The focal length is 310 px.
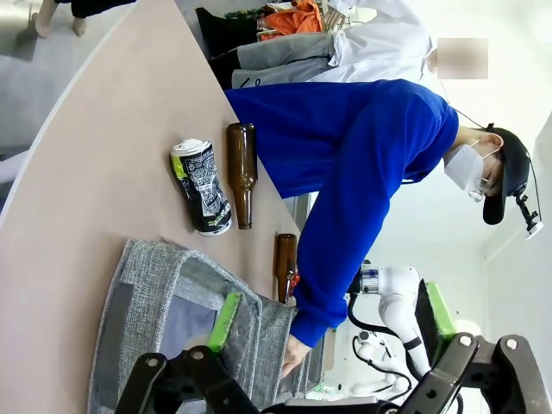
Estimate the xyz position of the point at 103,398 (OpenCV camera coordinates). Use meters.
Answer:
(-0.166, 0.181, 0.231)

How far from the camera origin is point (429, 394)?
6.8 cm

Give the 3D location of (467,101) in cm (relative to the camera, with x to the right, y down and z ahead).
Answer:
(149.9, -86.2, 201.6)

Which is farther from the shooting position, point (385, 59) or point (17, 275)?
point (385, 59)

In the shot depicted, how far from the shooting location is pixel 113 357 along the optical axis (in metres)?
0.250

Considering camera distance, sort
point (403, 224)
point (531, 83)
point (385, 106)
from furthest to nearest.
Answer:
point (403, 224)
point (531, 83)
point (385, 106)

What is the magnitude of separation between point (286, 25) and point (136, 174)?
5.974 ft

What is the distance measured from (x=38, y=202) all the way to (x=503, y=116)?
9.319 ft

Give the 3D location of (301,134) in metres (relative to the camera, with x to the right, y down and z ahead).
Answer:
(0.060, -0.182, 0.718)

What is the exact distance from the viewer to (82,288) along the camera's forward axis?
255mm

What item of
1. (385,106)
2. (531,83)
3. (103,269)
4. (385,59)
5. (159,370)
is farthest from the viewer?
(531,83)

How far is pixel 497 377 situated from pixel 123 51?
0.416m

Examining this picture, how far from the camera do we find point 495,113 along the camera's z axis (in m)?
2.004

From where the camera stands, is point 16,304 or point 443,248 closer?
point 16,304

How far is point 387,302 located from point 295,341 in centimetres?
35.7

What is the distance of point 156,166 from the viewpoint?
374 millimetres

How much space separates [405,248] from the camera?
361.0 centimetres

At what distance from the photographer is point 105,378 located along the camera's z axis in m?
0.241

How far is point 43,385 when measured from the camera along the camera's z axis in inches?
7.44

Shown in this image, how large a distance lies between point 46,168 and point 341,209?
1.524ft

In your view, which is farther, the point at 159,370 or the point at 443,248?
the point at 443,248

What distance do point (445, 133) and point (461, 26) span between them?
1737mm

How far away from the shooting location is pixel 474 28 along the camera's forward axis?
1598 mm
